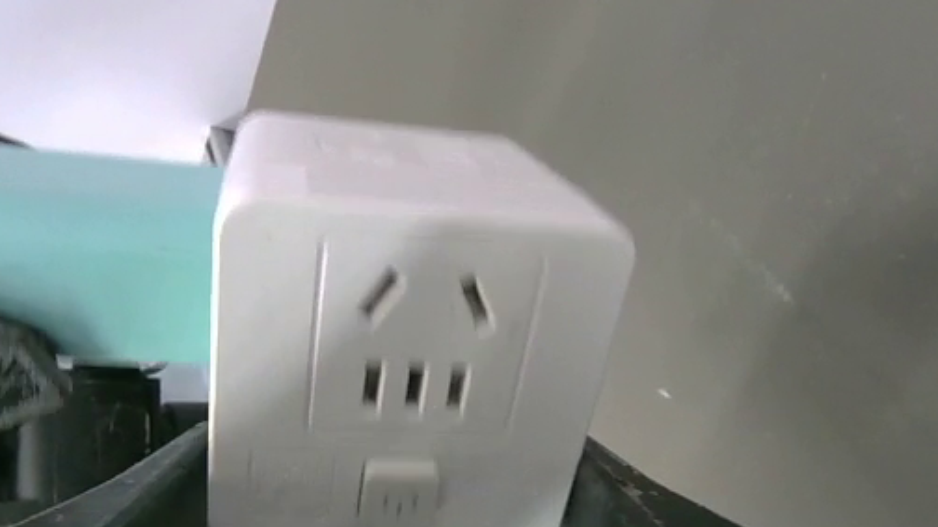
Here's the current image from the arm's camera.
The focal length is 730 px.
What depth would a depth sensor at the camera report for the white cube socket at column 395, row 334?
about 10.2 cm
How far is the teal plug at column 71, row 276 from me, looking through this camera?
about 10.6 cm
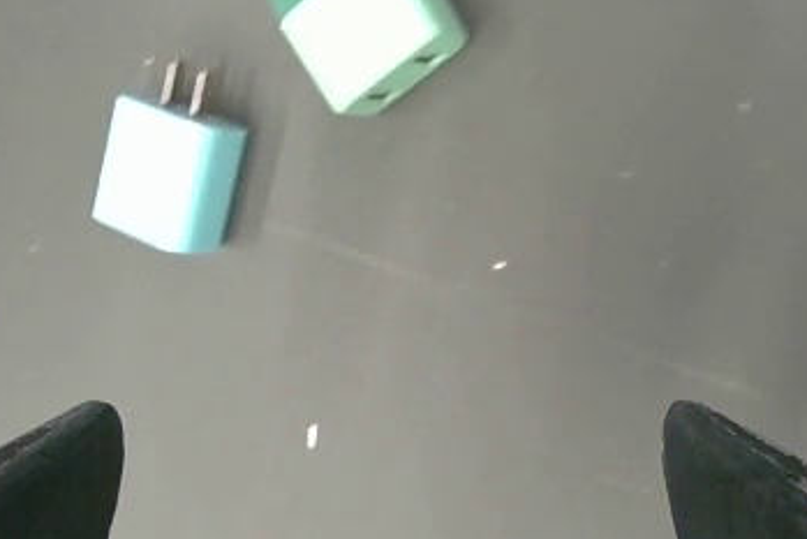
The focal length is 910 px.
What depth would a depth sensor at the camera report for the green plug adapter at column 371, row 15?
about 25.0 cm
